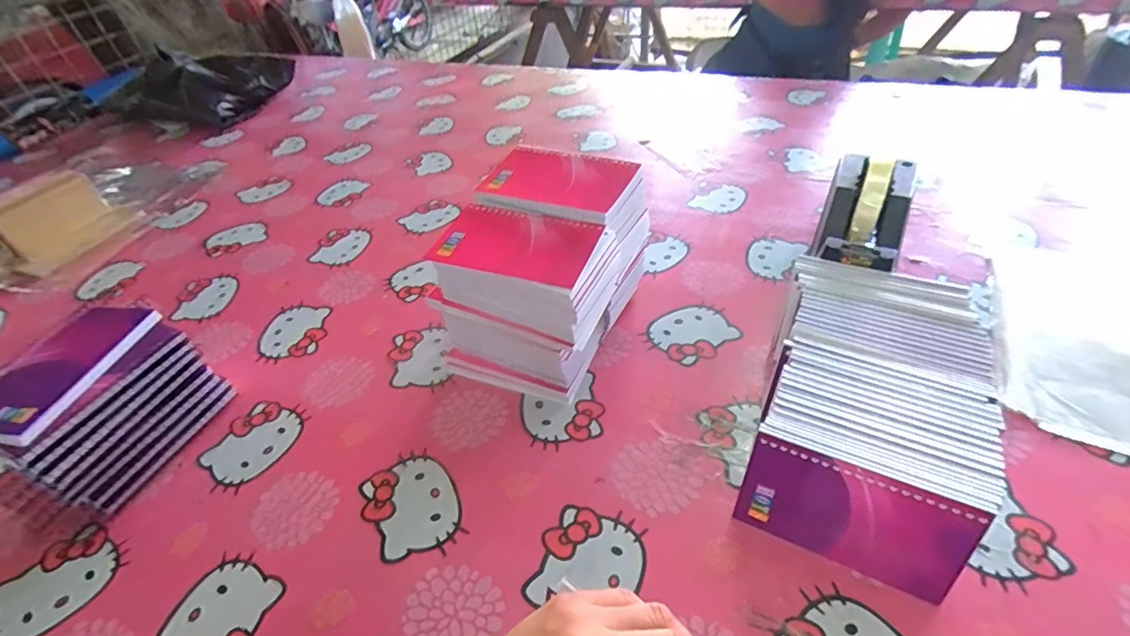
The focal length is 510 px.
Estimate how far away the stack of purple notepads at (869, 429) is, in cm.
38.6
